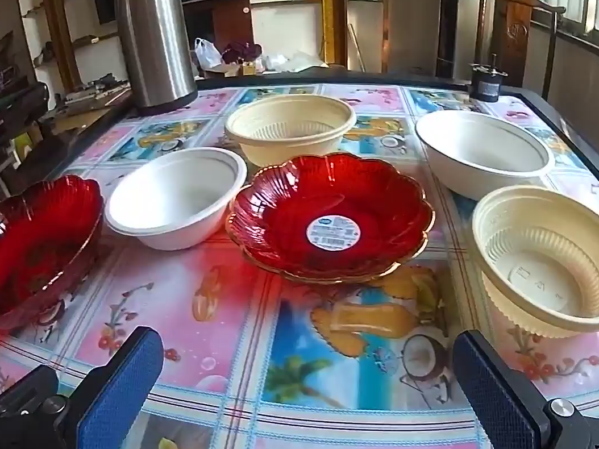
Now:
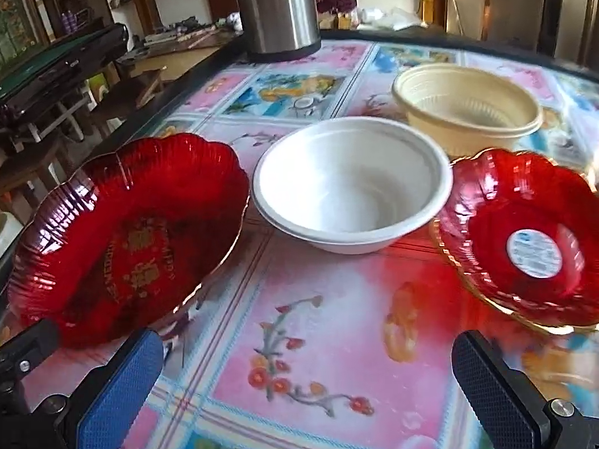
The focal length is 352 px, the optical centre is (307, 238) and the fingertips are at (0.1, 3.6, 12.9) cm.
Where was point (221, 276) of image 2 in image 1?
[87, 277]
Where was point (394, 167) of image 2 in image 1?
[213, 183]
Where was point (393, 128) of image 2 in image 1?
[212, 152]
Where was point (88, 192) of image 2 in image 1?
[0, 223]
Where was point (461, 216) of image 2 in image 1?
[257, 210]
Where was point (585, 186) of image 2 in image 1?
[391, 171]
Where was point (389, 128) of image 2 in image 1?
[209, 153]
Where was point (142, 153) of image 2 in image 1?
[39, 193]
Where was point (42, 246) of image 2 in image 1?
out of view
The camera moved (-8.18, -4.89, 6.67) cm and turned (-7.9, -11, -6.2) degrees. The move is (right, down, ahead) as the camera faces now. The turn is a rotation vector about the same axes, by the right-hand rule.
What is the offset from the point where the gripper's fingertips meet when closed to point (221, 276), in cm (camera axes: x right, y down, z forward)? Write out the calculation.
In image 1: (87, 277)
Lens distortion: significant, but it mostly cancels in the depth
Corrected for the turn = (87, 277) rotated by (7.9, 11, 6.2) degrees = (172, 209)
Parallax in y = 209 - 276 = -67 px
Pixels from centre = 209 - 238 = -29 px
Depth = (focal length * move down - pixels from centre * move ahead) / parallax = (352 * (-4.89) - (-29) * 6.67) / (-67) = (-1721.28 - (-193.43)) / (-67) = -1527.85 / (-67) = 22.8 cm
Right of the camera: about -5.7 cm
Down from the camera: about 2.6 cm
Offset = (right, down, depth) - fingertips = (-5.7, 2.6, 22.8) - (0.1, 3.6, 12.9) = (-5.8, -1.0, 9.9) cm
Between the fingers? no
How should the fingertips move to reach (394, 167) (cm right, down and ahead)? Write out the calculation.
In image 1: (213, 183)
Lens distortion: small
Corrected for the turn = (213, 183) rotated by (7.9, 11, 6.2) degrees = (290, 128)
Parallax in x = 290 - 394 = -104 px
Pixels from centre = 290 - 307 = -17 px
Depth = (focal length * move right - pixels from centre * move ahead) / parallax = (352 * (-8.18) - (-17) * 6.67) / (-104) = (-2879.36 - (-113.39)) / (-104) = -2765.97 / (-104) = 26.6 cm
Right of the camera: about 6.8 cm
Down from the camera: about -5.5 cm
Offset = (right, down, depth) - fingertips = (6.8, -5.5, 26.6) - (0.1, 3.6, 12.9) = (6.7, -9.1, 13.7) cm
Between the fingers? no
